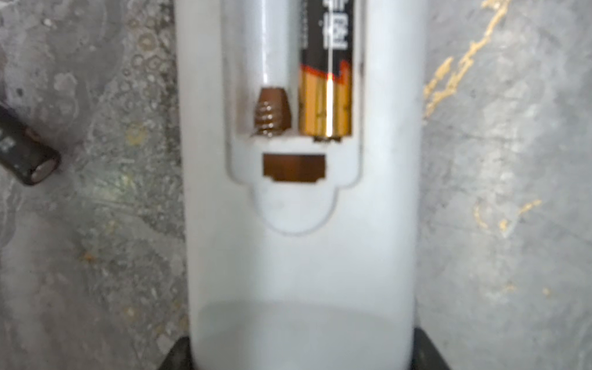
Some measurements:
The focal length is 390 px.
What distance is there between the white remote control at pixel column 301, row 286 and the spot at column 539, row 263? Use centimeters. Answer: 5.7 centimeters or so.
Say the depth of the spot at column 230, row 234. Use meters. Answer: It's about 0.077 meters away.
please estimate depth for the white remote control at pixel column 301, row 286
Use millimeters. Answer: About 77 millimeters from the camera.
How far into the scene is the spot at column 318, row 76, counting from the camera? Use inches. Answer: About 2.7 inches.
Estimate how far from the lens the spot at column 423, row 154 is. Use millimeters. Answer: Looks like 89 millimeters.
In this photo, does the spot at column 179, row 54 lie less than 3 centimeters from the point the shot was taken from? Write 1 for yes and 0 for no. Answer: 0
